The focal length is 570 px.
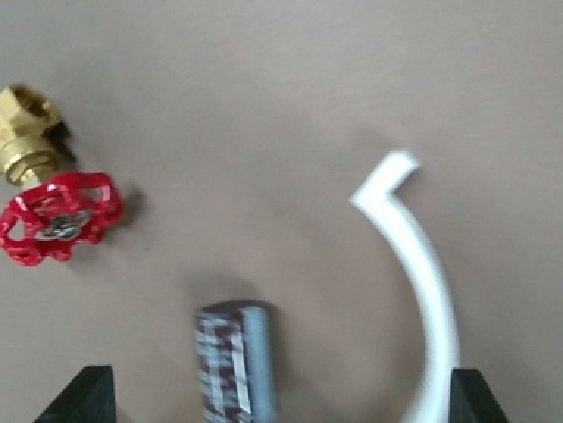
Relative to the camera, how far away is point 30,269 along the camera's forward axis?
0.279 metres

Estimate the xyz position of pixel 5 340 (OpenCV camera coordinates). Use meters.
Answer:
(-0.133, 0.062, 0.286)

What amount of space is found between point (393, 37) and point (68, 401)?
17.6 centimetres

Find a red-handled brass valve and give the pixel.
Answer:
(43, 201)

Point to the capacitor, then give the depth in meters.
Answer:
(235, 363), 0.234 meters

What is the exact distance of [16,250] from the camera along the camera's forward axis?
0.234 m

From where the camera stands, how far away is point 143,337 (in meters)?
0.269

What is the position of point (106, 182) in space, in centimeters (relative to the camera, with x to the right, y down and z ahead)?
(-7.2, -1.2, 23.9)

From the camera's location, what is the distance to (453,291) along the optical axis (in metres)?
0.234

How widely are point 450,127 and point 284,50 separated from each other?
77 mm

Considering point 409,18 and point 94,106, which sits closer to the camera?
point 409,18

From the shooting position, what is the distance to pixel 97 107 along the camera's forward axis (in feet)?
0.860

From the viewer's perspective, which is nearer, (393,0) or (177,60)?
(393,0)

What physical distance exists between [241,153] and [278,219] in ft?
0.108

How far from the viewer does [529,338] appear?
0.751 ft

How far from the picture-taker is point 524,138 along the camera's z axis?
22.1 cm

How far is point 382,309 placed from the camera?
242 mm

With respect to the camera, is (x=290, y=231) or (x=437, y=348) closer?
(x=437, y=348)

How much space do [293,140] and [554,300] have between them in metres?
0.126
